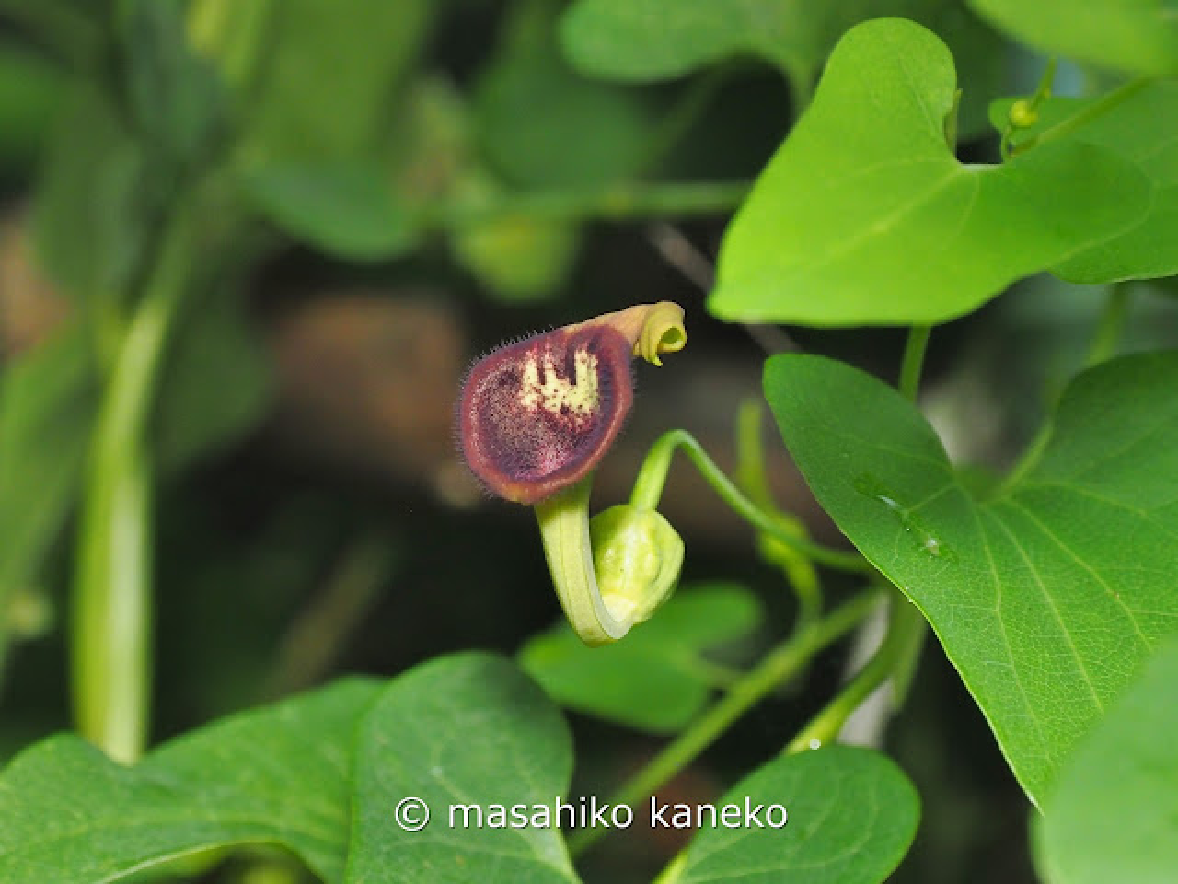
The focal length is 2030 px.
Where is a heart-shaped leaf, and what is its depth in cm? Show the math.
Location: (908, 199)
Edge pixels: (731, 225), (1136, 170)
Span in pixels = √((1136 - 731)² + (225 - 170)²) = 409 px
Physical span ≈ 4.6 cm
Distance = focal length × physical span / span in pixels = 2030 × 4.6 / 409 = 22.8 cm
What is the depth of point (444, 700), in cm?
30.0
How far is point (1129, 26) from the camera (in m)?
0.22
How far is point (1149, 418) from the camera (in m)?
0.28
